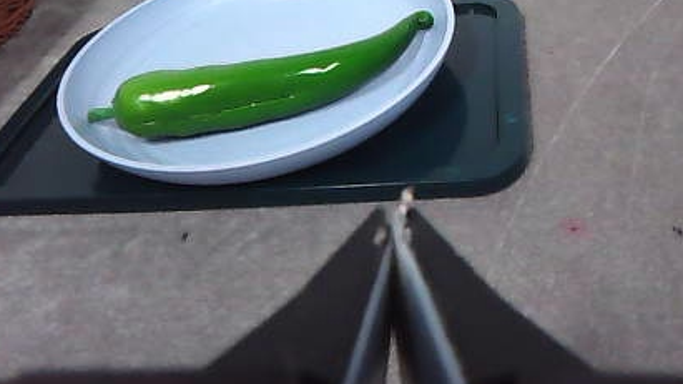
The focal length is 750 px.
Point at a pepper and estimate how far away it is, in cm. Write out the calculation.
Location: (183, 102)
Edge pixels: (109, 119), (402, 53)
Size in the image = √((402 − 109)² + (119 − 53)²) = 300 px
Actual size ≈ 14.3 cm
Distance from the camera = focal length × actual size ÷ size in the image = 750 × 14.3 ÷ 300 = 35.8 cm
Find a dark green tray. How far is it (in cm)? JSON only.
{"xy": [464, 138], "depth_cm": 33.5}
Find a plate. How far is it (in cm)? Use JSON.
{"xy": [293, 2], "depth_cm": 45.3}
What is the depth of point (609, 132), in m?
0.33
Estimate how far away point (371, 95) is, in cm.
36.4
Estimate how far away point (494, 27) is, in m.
0.41
